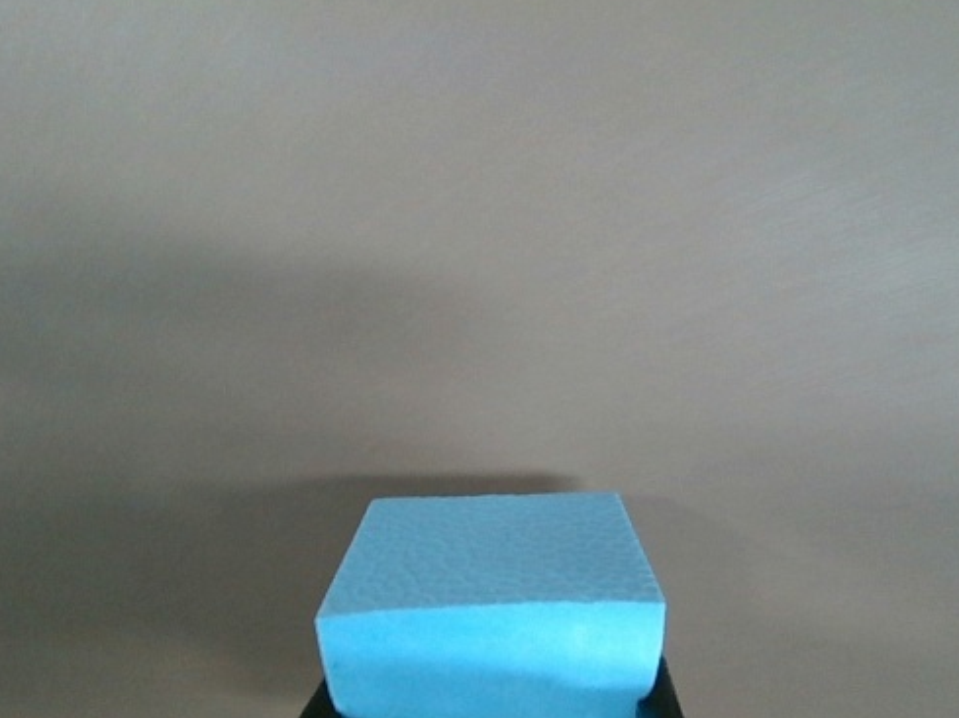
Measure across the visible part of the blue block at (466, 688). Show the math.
Physical span ≈ 5.5 cm
Edge pixels: (330, 688), (648, 688)
Apparent span = 648 − 330 = 318 px
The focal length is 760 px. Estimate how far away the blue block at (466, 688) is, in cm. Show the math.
Depth = focal length × physical span / apparent span = 760 × 5.5 / 318 = 13.1 cm
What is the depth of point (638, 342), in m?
0.197
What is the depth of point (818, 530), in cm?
20.9
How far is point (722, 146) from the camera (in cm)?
18.8
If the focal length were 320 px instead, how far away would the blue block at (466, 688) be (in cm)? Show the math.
Depth = focal length × physical span / apparent span = 320 × 5.5 / 318 = 5.5 cm
